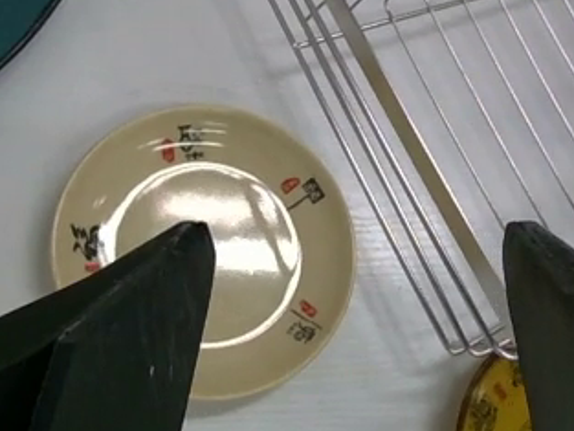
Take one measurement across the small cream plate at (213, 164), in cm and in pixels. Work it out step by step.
True size ~ 15.3 cm
Edges: (95, 147), (329, 337)
Size in pixels = sqrt((329 - 95)**2 + (337 - 147)**2) = 301 px
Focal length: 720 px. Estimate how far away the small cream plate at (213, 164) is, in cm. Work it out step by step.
Depth = focal length * true size / size in pixels = 720 * 15.3 / 301 = 36.6 cm
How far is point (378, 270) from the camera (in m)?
0.410
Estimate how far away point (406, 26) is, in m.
0.491
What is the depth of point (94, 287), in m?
0.104
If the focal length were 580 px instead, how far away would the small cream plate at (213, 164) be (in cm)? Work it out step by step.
Depth = focal length * true size / size in pixels = 580 * 15.3 / 301 = 29.5 cm
